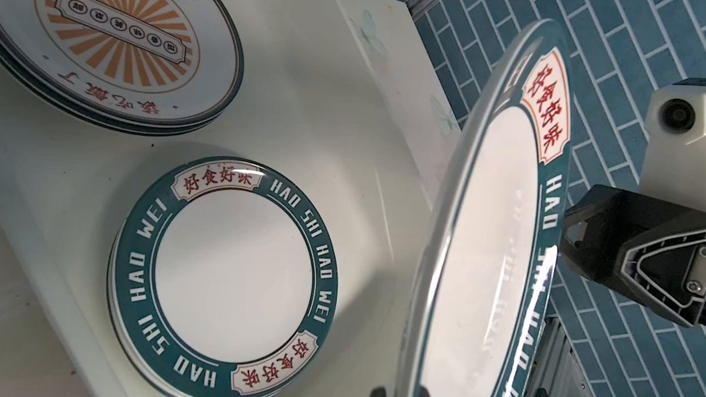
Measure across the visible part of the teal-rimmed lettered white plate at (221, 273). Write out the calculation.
True size ≈ 17.8 cm
Edges: (108, 282), (337, 282)
Apparent size = 337 - 108 = 229 px
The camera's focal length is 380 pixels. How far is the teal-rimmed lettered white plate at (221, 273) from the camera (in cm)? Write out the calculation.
Distance = focal length * true size / apparent size = 380 * 17.8 / 229 = 29.5 cm
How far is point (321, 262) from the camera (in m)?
0.363
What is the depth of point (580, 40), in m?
0.720
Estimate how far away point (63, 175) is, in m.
0.253
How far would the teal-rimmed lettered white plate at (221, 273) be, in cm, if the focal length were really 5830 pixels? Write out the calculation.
Distance = focal length * true size / apparent size = 5830 * 17.8 / 229 = 453.2 cm
